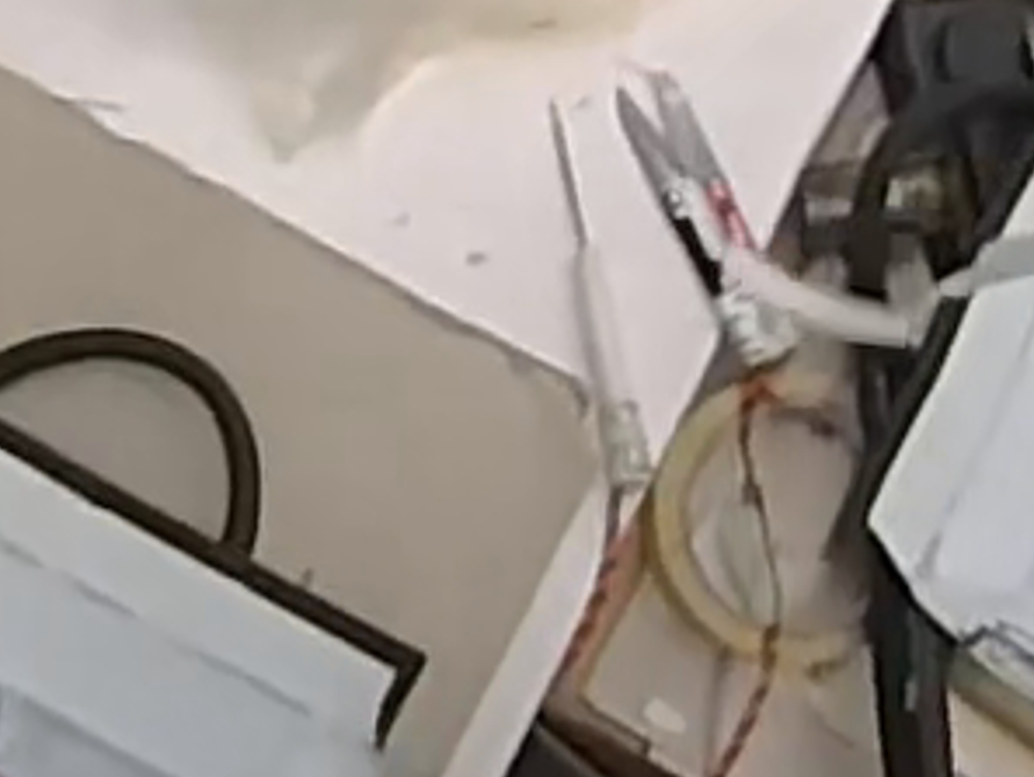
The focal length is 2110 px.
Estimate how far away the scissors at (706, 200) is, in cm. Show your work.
Edges: (636, 68), (780, 362)
Actual size across the view ≈ 10.9 cm
Apparent size = √((780 − 636)² + (362 − 68)²) = 327 px
Distance = focal length × actual size / apparent size = 2110 × 10.9 / 327 = 70.3 cm
